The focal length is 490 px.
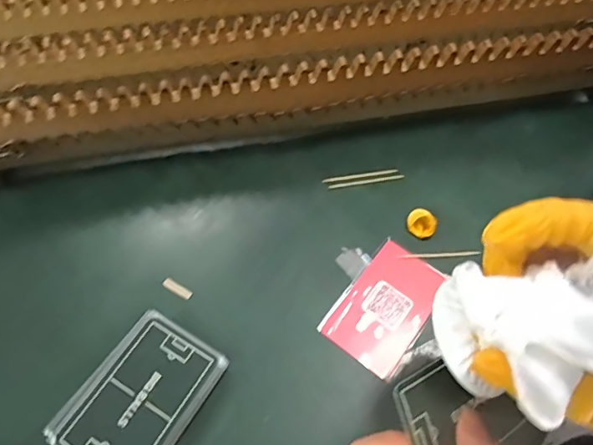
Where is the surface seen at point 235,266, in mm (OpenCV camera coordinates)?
(-43, 31, 360)

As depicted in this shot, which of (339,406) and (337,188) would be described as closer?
(339,406)

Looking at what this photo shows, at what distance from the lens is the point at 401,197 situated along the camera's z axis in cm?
38.2

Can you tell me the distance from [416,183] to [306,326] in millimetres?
143

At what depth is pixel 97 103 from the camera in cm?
34.3

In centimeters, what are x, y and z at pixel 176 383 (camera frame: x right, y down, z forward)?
(-7.1, 9.6, 30.7)

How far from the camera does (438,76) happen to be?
36.8 centimetres

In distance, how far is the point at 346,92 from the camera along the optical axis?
36.7 cm

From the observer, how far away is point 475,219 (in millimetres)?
371

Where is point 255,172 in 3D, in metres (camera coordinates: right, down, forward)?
(-0.032, -0.041, 0.397)

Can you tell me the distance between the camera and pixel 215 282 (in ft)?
1.166

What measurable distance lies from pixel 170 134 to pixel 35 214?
11.4cm

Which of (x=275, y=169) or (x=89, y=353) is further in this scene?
(x=275, y=169)

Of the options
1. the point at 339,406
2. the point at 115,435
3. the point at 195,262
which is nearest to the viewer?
the point at 115,435

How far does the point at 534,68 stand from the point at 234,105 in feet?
0.798

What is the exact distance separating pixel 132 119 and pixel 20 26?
13.7cm

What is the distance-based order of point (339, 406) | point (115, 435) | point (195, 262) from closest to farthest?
point (115, 435) → point (339, 406) → point (195, 262)

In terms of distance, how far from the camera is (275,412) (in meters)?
0.319

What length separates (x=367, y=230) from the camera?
0.372 metres

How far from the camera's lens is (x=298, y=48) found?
0.392 metres

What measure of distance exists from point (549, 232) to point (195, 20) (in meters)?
0.343

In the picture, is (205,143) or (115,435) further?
(205,143)

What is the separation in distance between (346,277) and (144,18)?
270 mm
